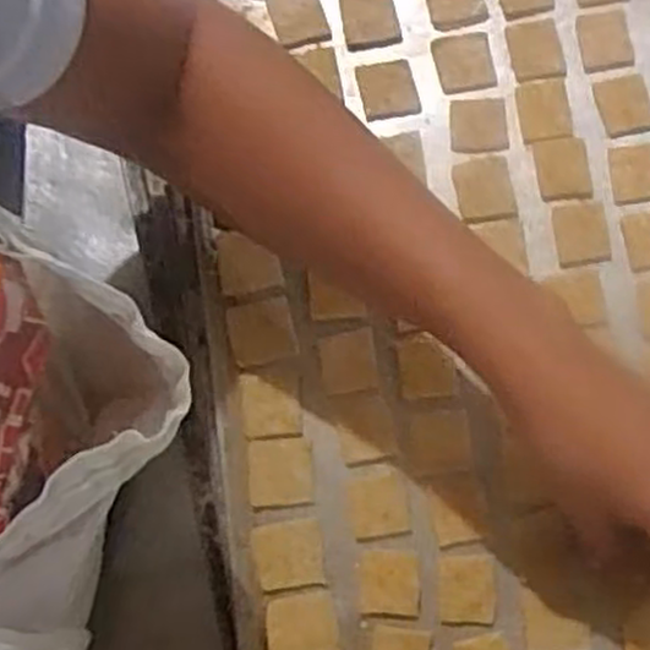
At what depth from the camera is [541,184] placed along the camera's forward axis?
47.8cm

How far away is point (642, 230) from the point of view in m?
0.467

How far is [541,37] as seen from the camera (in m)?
0.499

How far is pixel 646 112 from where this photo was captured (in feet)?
1.571

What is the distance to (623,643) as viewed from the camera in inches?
16.50

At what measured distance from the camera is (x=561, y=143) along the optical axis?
1.587 ft

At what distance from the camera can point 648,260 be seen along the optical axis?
0.463 meters
